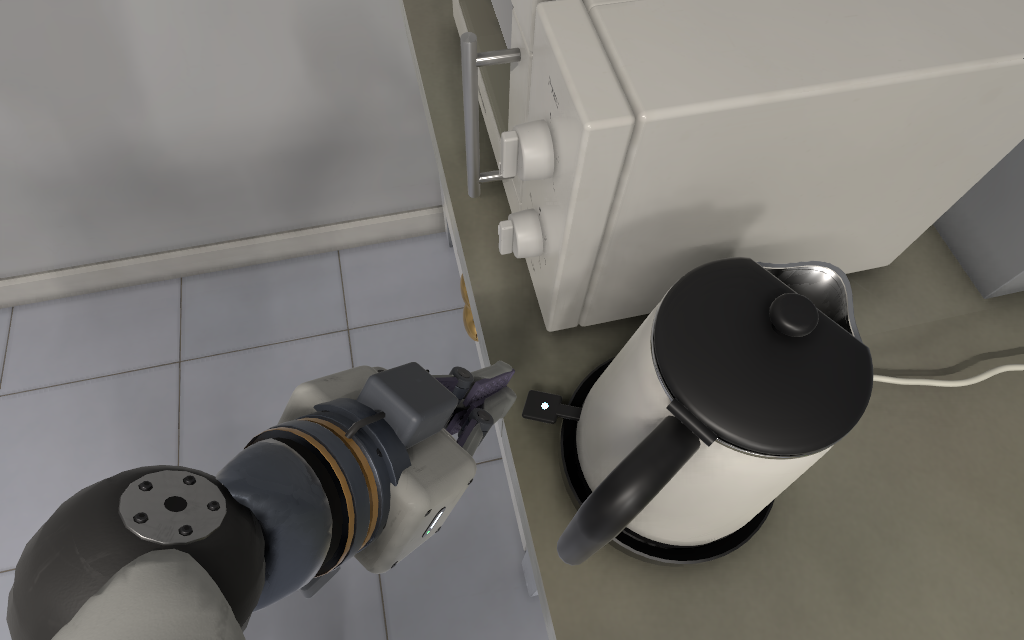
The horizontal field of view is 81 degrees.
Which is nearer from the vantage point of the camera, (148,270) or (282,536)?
(282,536)

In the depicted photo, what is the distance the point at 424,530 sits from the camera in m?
0.27

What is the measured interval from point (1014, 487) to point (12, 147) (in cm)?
157.8

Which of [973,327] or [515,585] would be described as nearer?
[973,327]

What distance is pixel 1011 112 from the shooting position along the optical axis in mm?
413

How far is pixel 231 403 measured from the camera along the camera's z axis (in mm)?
1411

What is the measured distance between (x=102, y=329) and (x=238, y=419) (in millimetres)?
442

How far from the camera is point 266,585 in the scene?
21.8cm

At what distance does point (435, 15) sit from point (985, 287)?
0.70m

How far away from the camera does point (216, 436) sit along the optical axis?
137.3cm

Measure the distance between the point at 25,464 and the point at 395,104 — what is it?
1134 mm

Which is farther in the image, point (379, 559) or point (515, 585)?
point (515, 585)

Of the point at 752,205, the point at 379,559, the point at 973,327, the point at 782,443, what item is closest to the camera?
the point at 379,559

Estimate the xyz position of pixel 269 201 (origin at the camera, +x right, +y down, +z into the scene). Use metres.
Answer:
(-0.571, -0.279, 1.419)

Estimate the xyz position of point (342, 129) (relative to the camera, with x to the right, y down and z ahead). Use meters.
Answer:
(-0.361, -0.406, 1.283)

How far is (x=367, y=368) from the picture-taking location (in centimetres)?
30.7

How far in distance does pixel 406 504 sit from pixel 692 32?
12.48 inches

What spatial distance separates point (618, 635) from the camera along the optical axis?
453 millimetres

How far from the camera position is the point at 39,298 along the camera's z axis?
1.51m

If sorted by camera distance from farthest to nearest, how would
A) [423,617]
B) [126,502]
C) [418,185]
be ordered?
[418,185] → [423,617] → [126,502]

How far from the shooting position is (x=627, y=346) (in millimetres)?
394

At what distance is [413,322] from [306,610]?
678mm

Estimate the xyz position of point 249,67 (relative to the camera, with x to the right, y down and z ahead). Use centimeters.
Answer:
(-48.3, -46.4, 110.8)
